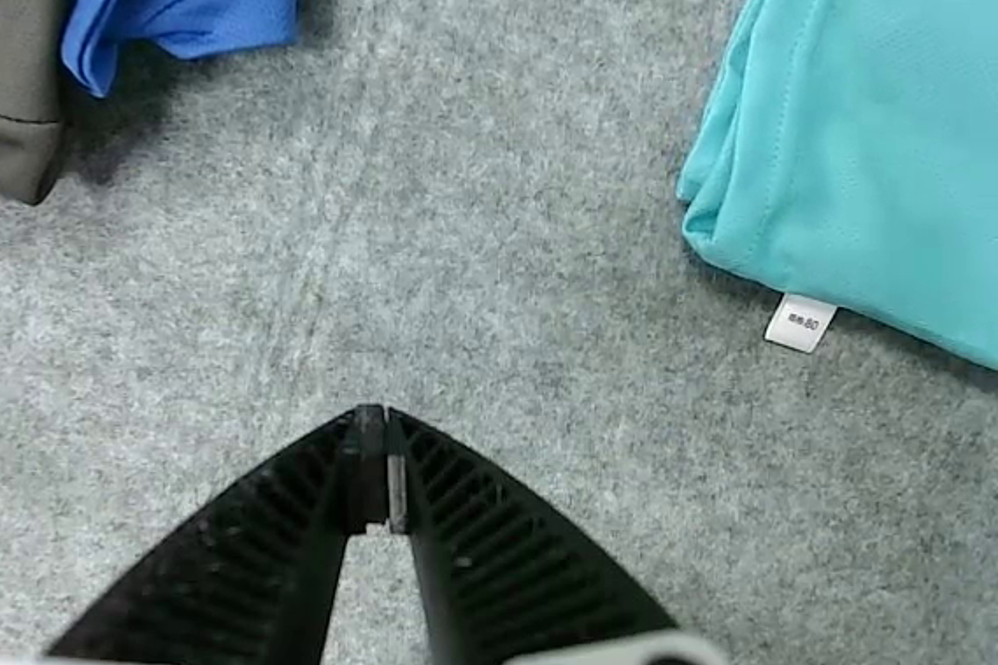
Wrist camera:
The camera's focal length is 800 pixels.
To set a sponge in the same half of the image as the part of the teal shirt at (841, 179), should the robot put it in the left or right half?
right
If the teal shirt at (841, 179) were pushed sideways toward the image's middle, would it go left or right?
left
